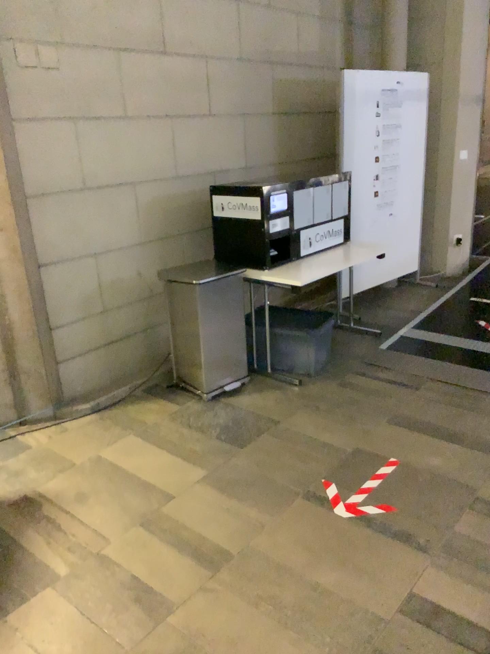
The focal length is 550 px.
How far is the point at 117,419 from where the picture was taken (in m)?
3.19

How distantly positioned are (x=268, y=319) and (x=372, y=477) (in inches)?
56.9

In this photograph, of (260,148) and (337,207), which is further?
(260,148)

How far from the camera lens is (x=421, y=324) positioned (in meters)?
4.32

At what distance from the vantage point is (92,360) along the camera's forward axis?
356 centimetres

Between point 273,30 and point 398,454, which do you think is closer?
point 398,454

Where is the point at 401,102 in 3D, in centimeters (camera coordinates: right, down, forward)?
(137, -190, 477)

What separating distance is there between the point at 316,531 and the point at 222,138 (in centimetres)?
300

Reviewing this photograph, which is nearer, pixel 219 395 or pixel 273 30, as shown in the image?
pixel 219 395

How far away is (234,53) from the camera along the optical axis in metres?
4.09

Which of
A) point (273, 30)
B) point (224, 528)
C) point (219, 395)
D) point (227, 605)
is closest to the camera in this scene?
point (227, 605)

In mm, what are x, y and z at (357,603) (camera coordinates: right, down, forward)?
(385, 961, 1857)

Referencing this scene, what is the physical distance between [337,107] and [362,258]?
135 centimetres

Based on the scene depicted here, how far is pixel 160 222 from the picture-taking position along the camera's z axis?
3.80m

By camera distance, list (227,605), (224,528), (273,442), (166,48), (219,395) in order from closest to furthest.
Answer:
(227,605), (224,528), (273,442), (219,395), (166,48)

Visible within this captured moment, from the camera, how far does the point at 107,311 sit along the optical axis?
3.58 metres

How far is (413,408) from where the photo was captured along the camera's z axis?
3105 millimetres

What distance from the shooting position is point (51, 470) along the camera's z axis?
8.91 ft

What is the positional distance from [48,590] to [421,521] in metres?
1.46

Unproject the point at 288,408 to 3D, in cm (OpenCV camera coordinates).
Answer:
(26, 52, 319)

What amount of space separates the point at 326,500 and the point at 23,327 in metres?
1.87

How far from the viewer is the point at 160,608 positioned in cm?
188

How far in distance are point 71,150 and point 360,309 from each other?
275cm
